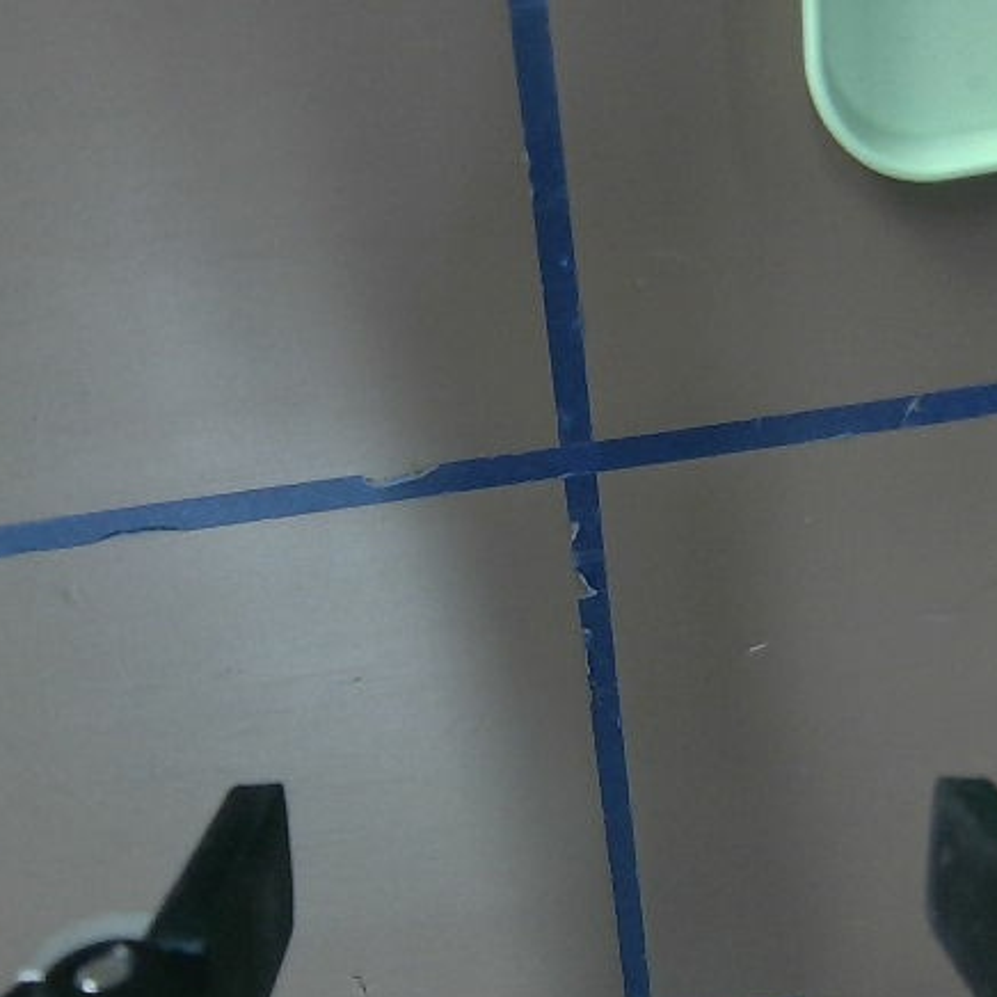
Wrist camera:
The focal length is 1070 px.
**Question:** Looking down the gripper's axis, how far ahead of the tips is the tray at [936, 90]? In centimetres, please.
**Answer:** 15.3 centimetres.

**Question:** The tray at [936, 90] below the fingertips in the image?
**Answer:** No.

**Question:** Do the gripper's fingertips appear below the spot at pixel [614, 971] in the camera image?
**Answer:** No.

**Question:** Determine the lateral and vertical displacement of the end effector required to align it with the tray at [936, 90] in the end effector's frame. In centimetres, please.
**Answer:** 9.2 centimetres to the right, 13.0 centimetres up.

